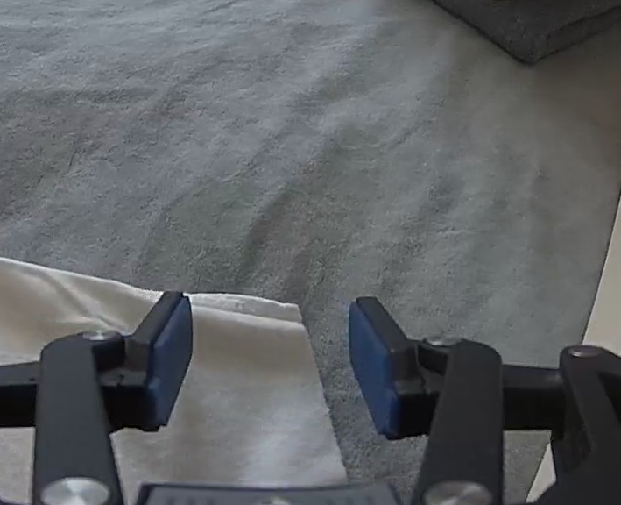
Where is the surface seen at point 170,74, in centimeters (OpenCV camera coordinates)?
(-5.8, -7.3, 25.9)

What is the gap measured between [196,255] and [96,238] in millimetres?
33

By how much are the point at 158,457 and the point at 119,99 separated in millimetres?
148

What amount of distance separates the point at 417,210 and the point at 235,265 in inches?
2.60

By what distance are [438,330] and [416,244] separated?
0.034 metres

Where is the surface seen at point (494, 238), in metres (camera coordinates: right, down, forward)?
(0.062, -0.003, 0.214)

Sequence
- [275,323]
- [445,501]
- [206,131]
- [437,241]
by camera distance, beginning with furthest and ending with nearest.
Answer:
[206,131] > [437,241] > [275,323] > [445,501]

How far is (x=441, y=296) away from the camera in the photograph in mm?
198

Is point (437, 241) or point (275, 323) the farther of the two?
point (437, 241)

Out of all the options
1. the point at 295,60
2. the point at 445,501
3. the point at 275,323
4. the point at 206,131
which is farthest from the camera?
the point at 295,60

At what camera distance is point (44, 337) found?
0.173 m

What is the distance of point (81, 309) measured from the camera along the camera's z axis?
0.586ft

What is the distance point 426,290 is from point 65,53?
0.617ft

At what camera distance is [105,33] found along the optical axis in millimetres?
279

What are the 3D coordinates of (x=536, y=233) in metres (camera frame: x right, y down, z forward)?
(0.078, -0.005, 0.217)

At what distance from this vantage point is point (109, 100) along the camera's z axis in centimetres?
24.5

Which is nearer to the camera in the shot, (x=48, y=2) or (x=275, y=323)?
(x=275, y=323)

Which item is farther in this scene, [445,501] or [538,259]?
[538,259]

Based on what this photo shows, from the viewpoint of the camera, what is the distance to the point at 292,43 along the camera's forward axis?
286 mm

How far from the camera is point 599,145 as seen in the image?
253mm

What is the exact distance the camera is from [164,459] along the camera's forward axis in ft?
0.512

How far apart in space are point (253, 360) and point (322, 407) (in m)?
0.023

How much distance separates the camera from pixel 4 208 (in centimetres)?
20.6
